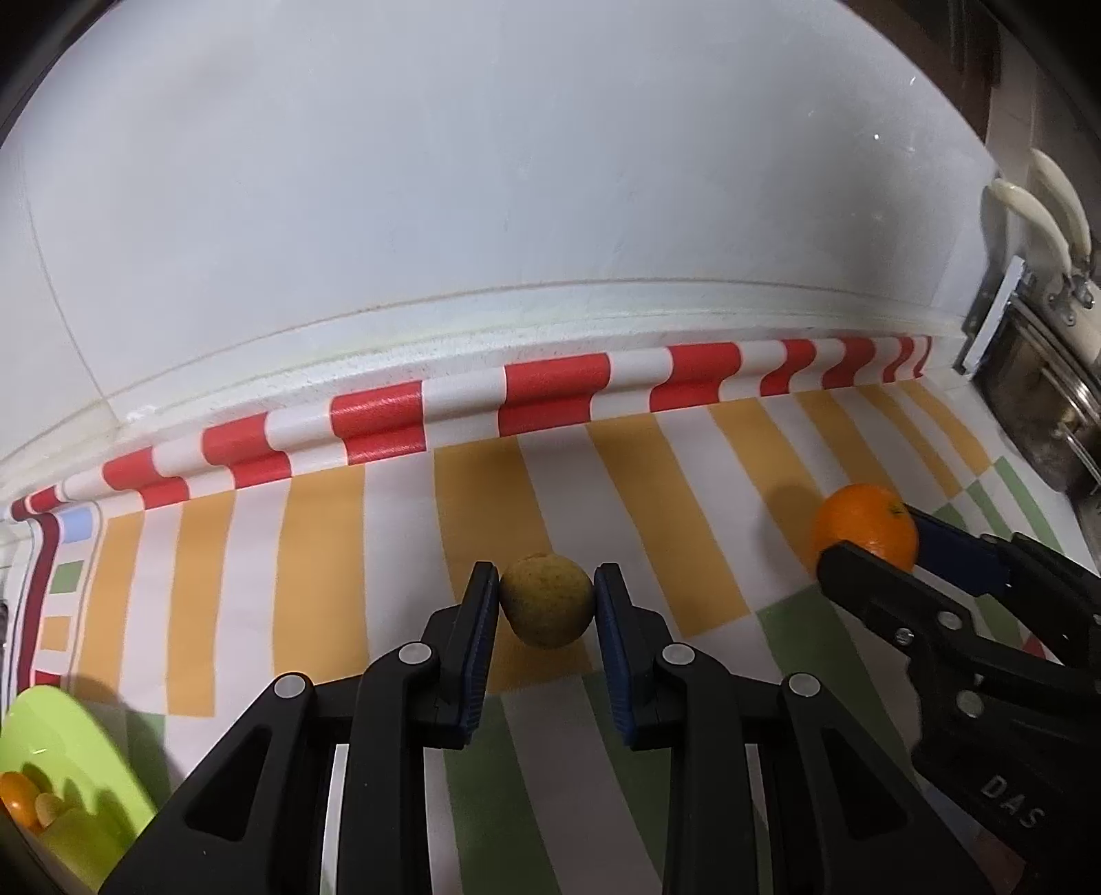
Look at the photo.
Is the brown-green fruit at (x=548, y=604) less than 10 millimetres wide from edge to edge?
A. Yes
B. No
Answer:
B
As seen in the frame, should the striped cloth at (x=548, y=818) be carried up or down to reach the brown-green fruit at (x=548, y=604)?
A. up
B. down
Answer:
A
